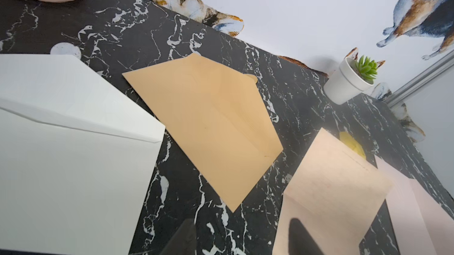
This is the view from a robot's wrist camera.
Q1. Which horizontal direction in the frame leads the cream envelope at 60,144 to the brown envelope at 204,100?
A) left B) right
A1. B

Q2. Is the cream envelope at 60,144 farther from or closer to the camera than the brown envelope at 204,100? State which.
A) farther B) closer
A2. B

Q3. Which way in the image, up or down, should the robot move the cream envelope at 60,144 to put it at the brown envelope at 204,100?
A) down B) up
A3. B

